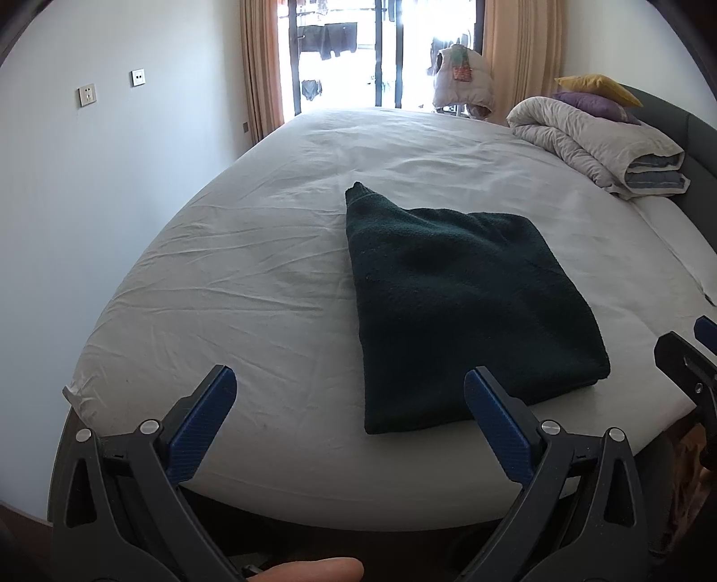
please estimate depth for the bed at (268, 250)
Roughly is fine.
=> 31 cm.
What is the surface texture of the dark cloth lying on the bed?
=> Soft and fuzzy, like fleece
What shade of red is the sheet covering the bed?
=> It isn't red; the sheet is white.
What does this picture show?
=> A gripper's jaws are in front of a bed with a folded dark cloth on it, in a bedroom with curtains and a bright window at the back.
